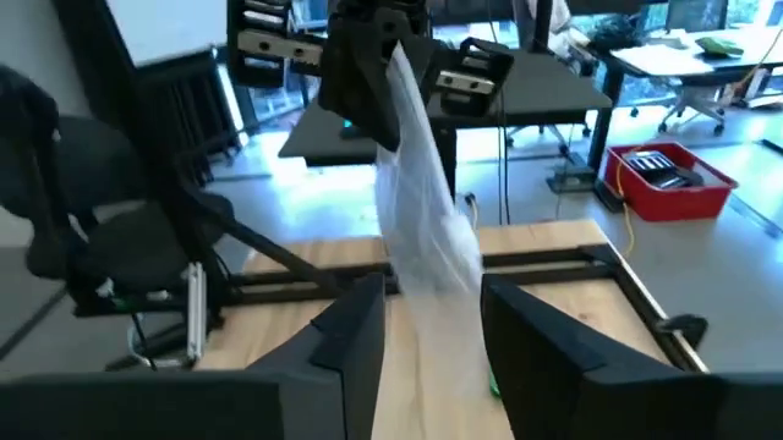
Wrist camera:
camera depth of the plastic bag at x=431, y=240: 7.9 inches
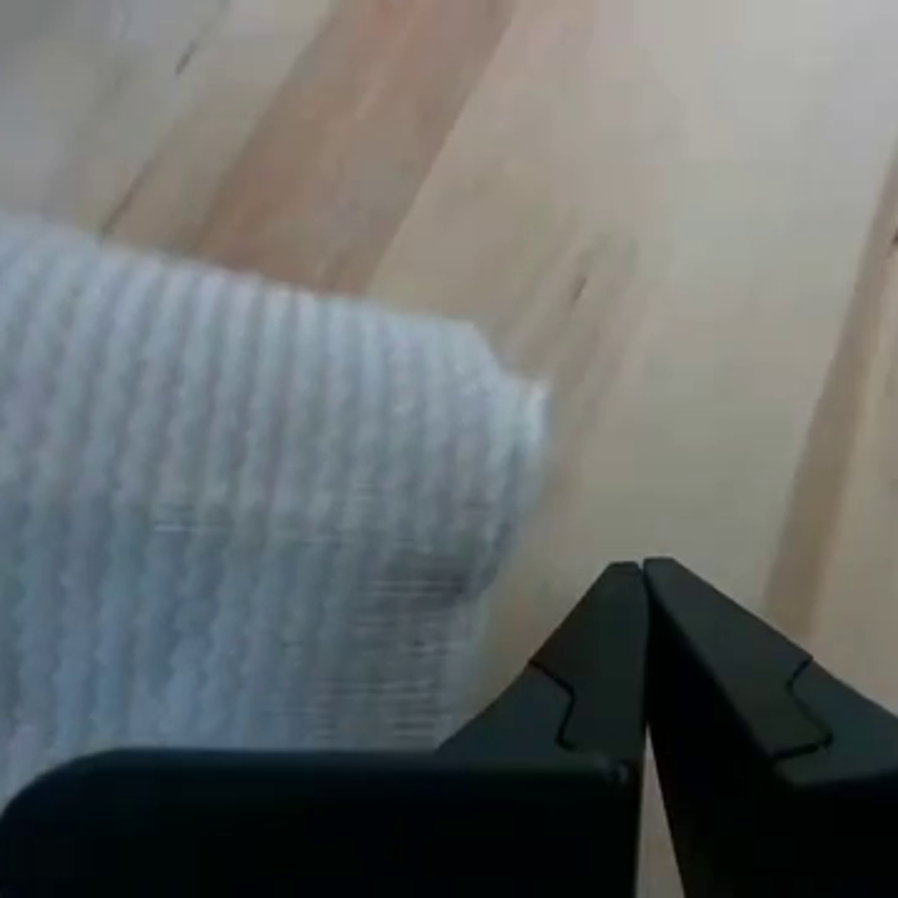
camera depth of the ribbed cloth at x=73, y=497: 3.8 inches
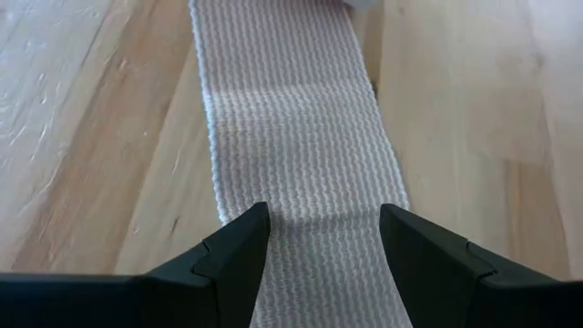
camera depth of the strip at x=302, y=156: 4.3 inches
